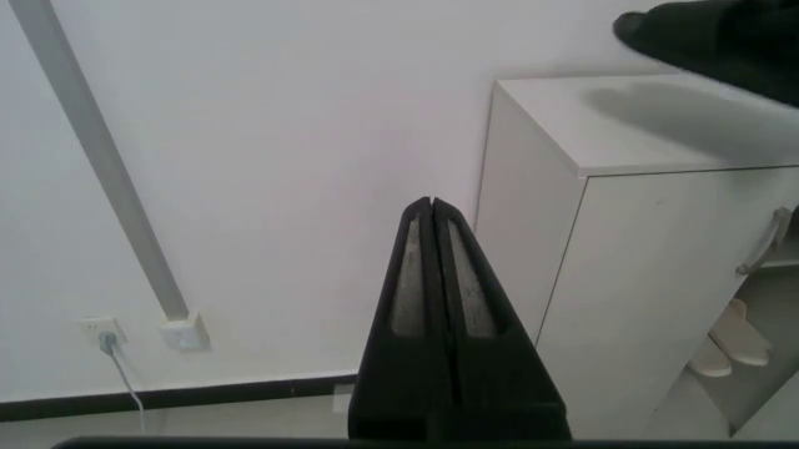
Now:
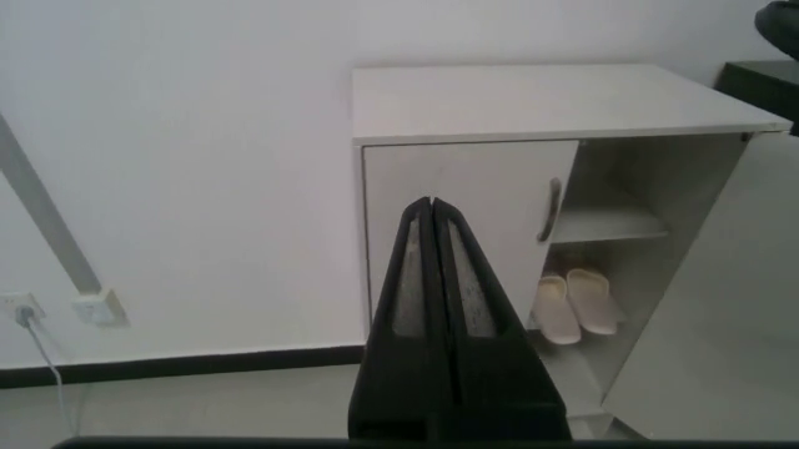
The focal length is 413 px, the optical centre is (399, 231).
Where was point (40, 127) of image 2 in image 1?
[149, 148]
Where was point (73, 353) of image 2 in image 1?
[155, 379]
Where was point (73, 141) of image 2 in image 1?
[181, 162]
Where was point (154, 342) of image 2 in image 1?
[237, 366]
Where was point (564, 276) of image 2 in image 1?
hidden
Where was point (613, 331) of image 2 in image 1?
[765, 361]
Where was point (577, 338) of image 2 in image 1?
[729, 370]
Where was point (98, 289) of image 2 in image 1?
[185, 315]
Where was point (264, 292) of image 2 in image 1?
[358, 314]
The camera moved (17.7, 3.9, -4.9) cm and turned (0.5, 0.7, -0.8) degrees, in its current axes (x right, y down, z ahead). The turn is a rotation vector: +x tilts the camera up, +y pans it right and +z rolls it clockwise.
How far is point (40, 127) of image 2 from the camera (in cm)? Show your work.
Same point in image 1: (149, 148)
Lens distortion: small
Corrected for the turn = (149, 148) rotated by (-0.5, -0.7, 0.8) degrees = (144, 148)
Shift in x = 144 - 40 = 104 px
Pixels from centre = 144 - 399 = -255 px
Depth = (focal length * move right - pixels from centre * move ahead) / shift = (413 * 17.7 - (-255) * (-4.9)) / 104 = (7310.1 - 1249.5) / 104 = 6060.6 / 104 = 58.3 cm
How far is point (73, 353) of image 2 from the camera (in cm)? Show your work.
Same point in image 1: (155, 379)
Lens distortion: small
Corrected for the turn = (155, 379) rotated by (-0.5, -0.7, 0.8) degrees = (145, 381)
Shift in x = 145 - 73 = 72 px
Pixels from centre = 145 - 399 = -254 px
Depth = (focal length * move right - pixels from centre * move ahead) / shift = (413 * 17.7 - (-254) * (-4.9)) / 72 = (7310.1 - 1244.6) / 72 = 6065.5 / 72 = 84.2 cm
